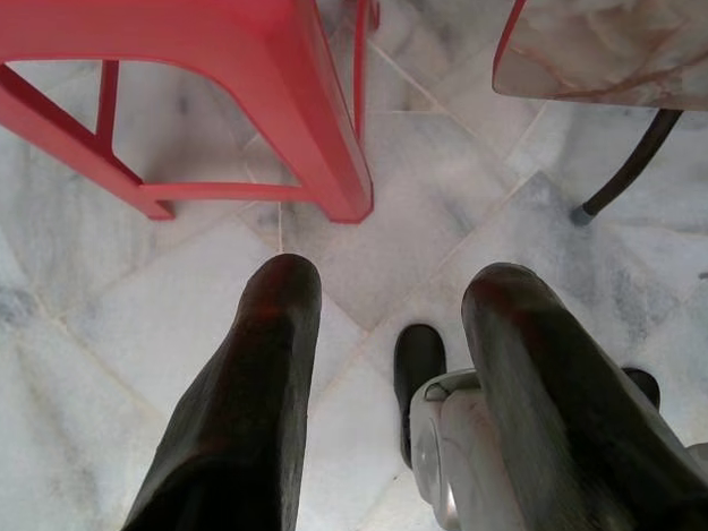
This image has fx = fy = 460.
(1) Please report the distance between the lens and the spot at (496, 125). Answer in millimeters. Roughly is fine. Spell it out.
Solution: Six hundred sixty-three millimetres.
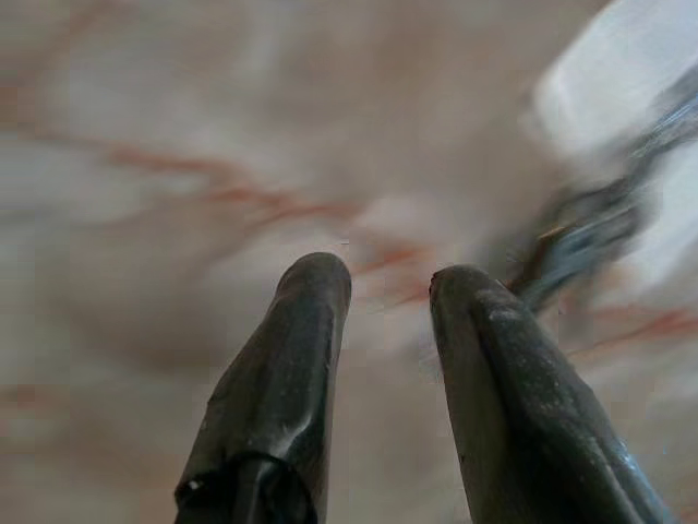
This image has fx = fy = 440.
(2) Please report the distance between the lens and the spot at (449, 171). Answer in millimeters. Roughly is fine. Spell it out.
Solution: One hundred twenty-seven millimetres.
